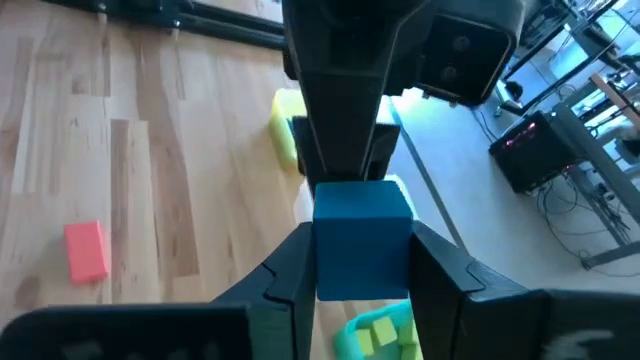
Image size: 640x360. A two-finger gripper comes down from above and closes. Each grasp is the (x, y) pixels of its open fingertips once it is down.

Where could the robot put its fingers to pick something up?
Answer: [[55, 261], [117, 246]]

